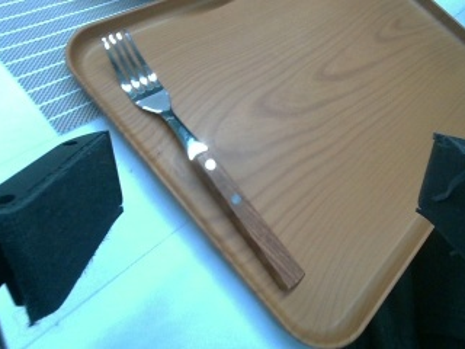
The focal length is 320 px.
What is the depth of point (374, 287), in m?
0.20
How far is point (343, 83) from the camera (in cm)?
27.7
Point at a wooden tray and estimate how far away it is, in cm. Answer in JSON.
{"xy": [317, 86], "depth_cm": 26.6}
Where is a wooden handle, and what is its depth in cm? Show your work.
Location: (281, 265)
Edges: (196, 156), (296, 285)
Size in pixels = sqrt((296 - 196)^2 + (285 - 156)^2) = 163 px
Physical size ≈ 10.2 cm
Depth = focal length * physical size / size in pixels = 320 * 10.2 / 163 = 20.0 cm
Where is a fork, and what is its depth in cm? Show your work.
Location: (140, 83)
Edges: (107, 36), (291, 286)
Size in pixels = sqrt((291 - 107)^2 + (286 - 36)^2) = 310 px
Physical size ≈ 21.4 cm
Depth = focal length * physical size / size in pixels = 320 * 21.4 / 310 = 22.1 cm
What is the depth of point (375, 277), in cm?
20.6
